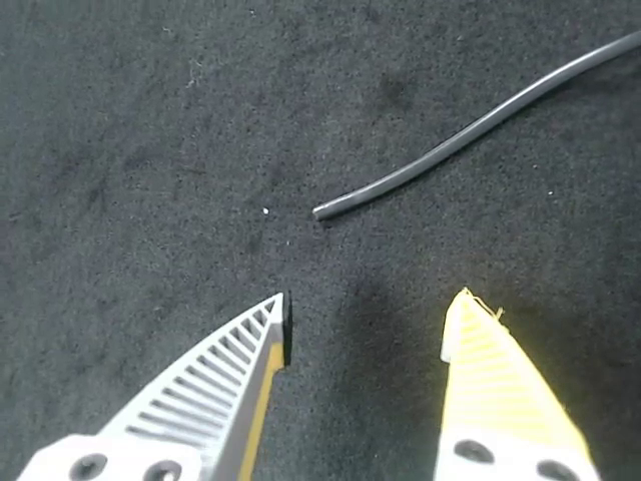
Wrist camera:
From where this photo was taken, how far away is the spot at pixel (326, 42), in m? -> 0.170 meters
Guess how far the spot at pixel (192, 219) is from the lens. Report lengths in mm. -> 170 millimeters
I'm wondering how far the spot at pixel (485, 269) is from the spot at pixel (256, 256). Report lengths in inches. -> 3.0 inches
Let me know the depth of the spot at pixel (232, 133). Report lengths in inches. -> 6.8 inches
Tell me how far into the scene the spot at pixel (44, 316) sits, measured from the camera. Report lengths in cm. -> 17.7 centimeters
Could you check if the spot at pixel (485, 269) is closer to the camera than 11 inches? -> yes
